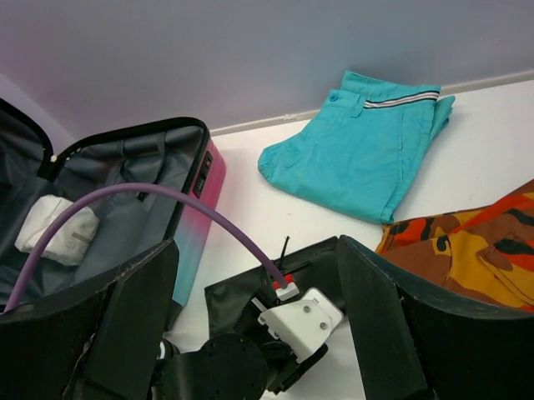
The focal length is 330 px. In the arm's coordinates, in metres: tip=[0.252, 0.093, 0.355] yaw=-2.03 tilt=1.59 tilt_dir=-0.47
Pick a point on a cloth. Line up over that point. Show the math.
Cloth: at (353, 162)
Spot straight below the gripper: (367, 391)
Gap right in the picture ≈ 0.048 m (measured in the arm's xy plane; from this camera angle, the point appears left of the landing spot)
Gap up in the picture ≈ 0.328 m
Picture right, in the arm's axes = (cos(yaw), sin(yaw)) = (cos(-2.03), sin(-2.03)) = (-0.443, -0.896)
Picture up, in the arm's axes = (-sin(yaw), cos(yaw)) = (0.896, -0.443)
Move = gap right * picture right + gap up * picture up = 0.048 * (-0.443, -0.896) + 0.328 * (0.896, -0.443) = (0.273, -0.188) m
New position = tip + move = (0.252, 0.093) + (0.273, -0.188) = (0.525, -0.095) m
Length of the move = sqrt(0.273^2 + (-0.188)^2) = 0.331 m
Lined up to begin with (within 0.02 m)? 0.331 >= 0.02, so no
